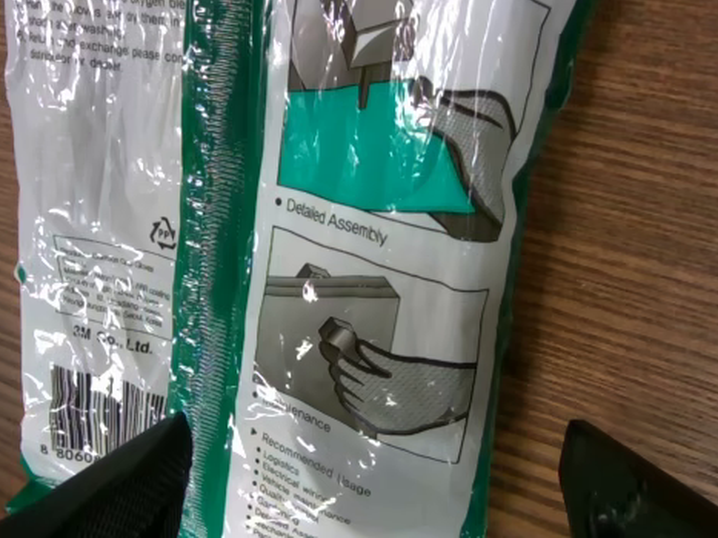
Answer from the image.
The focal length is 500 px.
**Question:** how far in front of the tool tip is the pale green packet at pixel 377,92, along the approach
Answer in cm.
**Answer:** Something like 2.0 cm.

